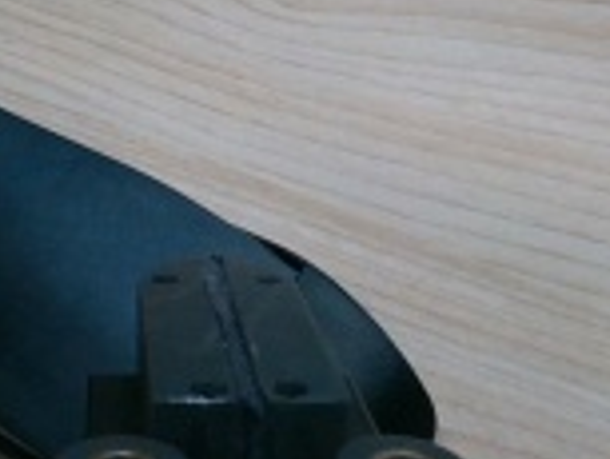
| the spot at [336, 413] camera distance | 0.077 m |
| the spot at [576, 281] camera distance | 0.144 m |
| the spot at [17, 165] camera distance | 0.144 m |
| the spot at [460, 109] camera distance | 0.171 m |
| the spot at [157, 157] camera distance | 0.165 m |
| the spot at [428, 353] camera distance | 0.136 m |
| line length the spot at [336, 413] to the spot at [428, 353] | 0.061 m |
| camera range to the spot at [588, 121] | 0.167 m |
